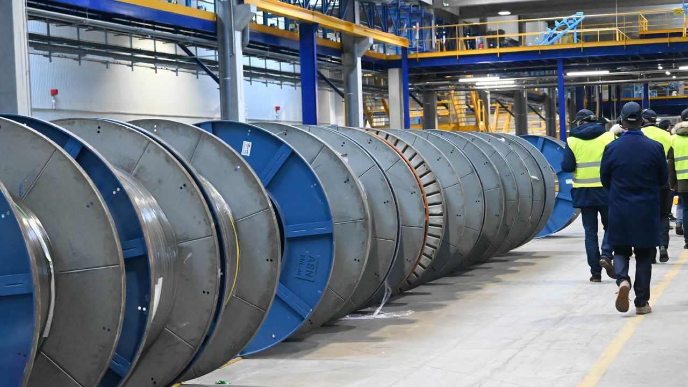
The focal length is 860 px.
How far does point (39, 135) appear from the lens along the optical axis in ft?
13.1

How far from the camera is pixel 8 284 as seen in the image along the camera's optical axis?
142 inches

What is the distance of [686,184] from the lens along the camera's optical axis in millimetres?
10695

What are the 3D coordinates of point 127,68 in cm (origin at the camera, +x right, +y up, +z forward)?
(-480, 277, 1905)

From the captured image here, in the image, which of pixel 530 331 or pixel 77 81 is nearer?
pixel 530 331

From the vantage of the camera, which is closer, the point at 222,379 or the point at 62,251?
the point at 62,251

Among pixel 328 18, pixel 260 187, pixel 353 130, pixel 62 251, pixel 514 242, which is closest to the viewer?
pixel 62 251

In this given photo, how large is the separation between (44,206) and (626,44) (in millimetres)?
26312

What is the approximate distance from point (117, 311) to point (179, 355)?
1.04 m

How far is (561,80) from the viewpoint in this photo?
2888 cm

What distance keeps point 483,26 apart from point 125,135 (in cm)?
3401

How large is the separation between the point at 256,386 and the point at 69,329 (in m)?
1.78

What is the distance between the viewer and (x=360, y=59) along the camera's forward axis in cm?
2555

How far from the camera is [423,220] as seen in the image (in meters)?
8.17

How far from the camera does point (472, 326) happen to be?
7.27 metres

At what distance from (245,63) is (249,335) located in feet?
62.7

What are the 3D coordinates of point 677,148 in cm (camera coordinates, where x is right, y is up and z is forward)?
(412, 55, 1063)

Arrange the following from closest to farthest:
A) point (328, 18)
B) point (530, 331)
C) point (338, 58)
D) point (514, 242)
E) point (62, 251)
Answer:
point (62, 251)
point (530, 331)
point (514, 242)
point (328, 18)
point (338, 58)

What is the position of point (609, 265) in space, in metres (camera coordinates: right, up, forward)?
(2.63, -0.72, 8.55)

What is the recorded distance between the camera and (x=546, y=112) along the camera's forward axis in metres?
43.6

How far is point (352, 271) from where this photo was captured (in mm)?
6805

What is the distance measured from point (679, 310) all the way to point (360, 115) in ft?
61.0

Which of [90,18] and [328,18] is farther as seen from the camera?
[328,18]
